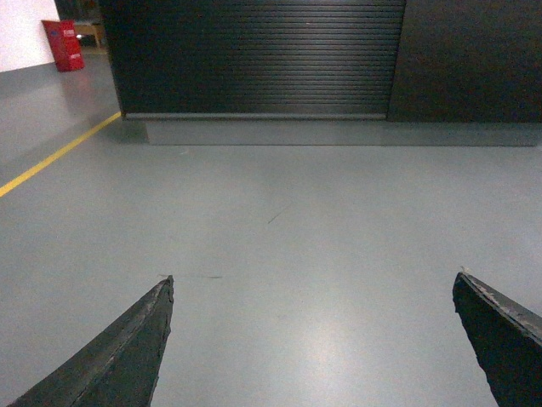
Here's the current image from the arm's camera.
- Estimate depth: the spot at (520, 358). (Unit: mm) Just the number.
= 73
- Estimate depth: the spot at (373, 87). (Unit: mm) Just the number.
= 1518
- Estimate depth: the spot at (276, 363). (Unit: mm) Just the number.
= 697
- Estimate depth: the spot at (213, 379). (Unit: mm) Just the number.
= 666
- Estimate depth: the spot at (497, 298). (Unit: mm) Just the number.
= 82
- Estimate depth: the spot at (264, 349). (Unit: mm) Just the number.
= 726
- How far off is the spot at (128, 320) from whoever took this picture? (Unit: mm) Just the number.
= 81
